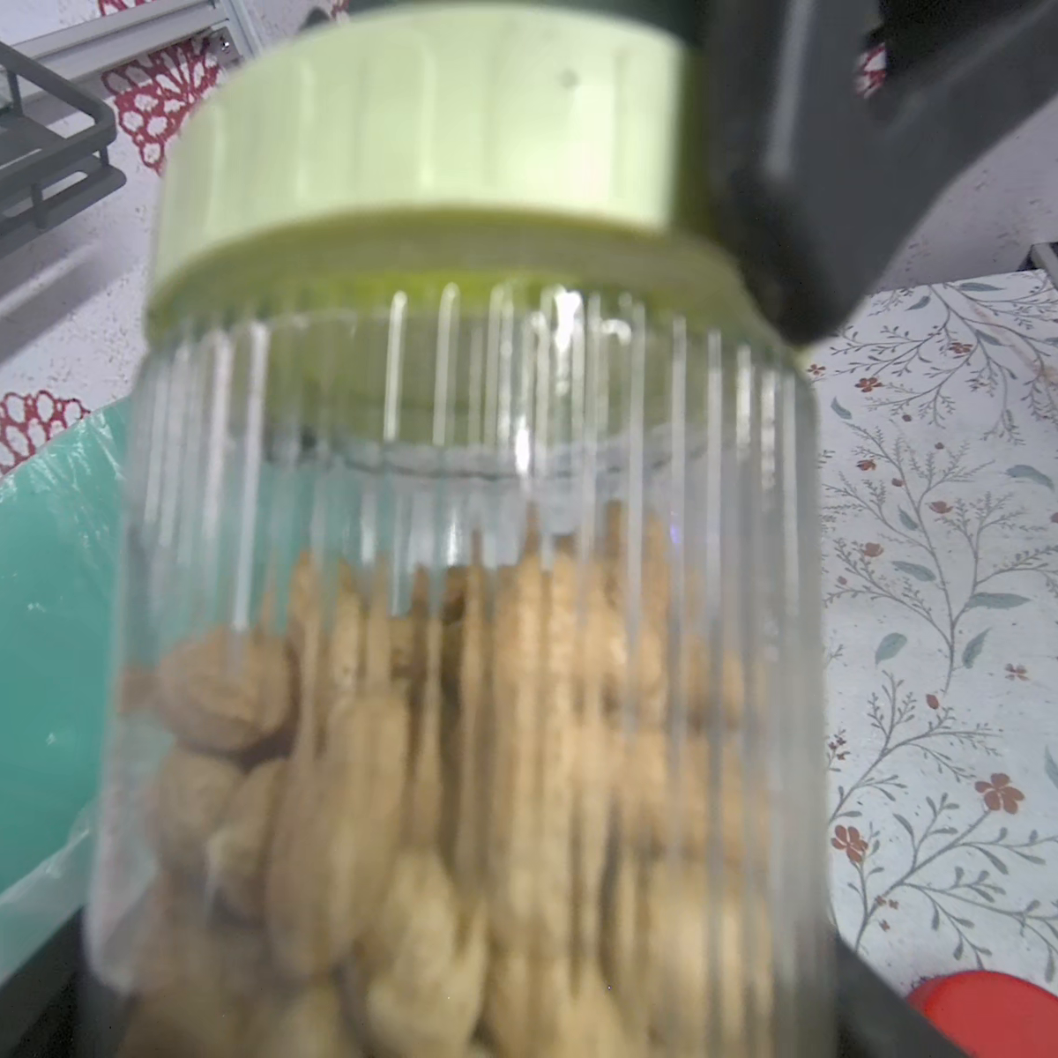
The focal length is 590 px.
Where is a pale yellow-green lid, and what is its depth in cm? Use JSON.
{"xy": [494, 108], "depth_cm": 4.9}
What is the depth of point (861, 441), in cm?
46.6
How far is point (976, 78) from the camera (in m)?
0.064
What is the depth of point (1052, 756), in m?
0.293
